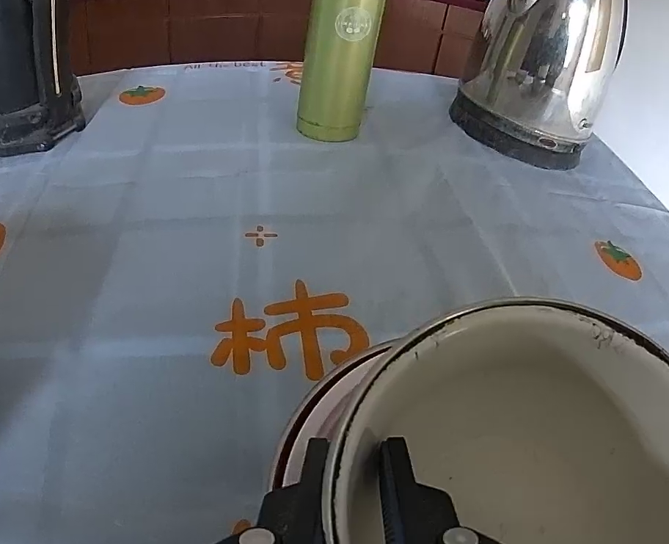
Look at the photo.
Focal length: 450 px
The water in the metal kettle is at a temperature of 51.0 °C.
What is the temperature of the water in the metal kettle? 51.0 °C
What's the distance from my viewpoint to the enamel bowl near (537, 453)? 12.1 cm
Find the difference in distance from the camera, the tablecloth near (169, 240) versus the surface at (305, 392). 6.9 cm
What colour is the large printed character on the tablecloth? The large printed character is orange.
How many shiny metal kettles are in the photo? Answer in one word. One
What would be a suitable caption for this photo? A gripper reaches over the rim of a bowl on a covered table, with a flask and a kettle standing behind.
